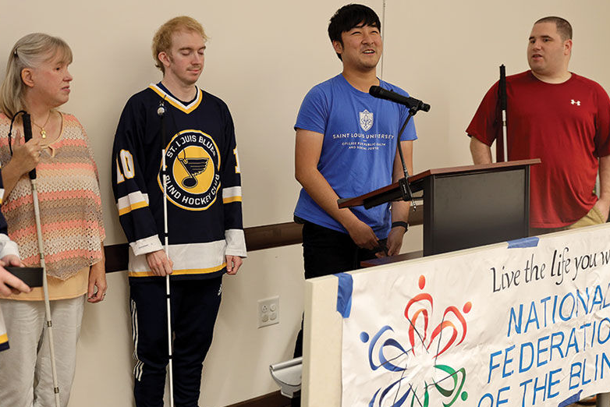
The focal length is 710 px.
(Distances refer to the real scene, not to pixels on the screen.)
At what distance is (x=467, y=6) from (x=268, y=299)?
2095mm

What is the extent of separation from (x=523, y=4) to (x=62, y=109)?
119 inches

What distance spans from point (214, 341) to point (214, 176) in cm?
82

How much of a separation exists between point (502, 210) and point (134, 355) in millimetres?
1558

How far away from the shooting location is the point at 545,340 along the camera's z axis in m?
2.27

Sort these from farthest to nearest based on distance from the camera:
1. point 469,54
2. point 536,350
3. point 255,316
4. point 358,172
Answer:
point 469,54 → point 255,316 → point 358,172 → point 536,350

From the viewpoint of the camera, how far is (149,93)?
268cm

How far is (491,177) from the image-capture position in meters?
2.27

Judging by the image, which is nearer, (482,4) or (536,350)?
(536,350)

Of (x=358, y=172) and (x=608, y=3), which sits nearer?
(x=358, y=172)

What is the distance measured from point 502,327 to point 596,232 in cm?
54

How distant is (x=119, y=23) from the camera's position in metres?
2.75

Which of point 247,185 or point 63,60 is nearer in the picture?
point 63,60

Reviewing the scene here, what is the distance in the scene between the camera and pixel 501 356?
2.13 metres

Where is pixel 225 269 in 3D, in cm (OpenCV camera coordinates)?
(-32, 27, 288)

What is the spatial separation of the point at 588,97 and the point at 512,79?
0.36 m

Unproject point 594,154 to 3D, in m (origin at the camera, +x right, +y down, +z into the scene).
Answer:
(1.42, -0.24, 3.50)

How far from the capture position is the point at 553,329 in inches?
90.0

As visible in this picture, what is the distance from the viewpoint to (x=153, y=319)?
274 cm

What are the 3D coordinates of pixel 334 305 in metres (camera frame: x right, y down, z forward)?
(0.07, 0.24, 1.68)

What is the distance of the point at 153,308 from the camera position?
8.98 feet

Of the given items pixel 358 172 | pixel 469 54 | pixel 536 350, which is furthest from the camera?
pixel 469 54

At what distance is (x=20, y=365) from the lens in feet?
7.77
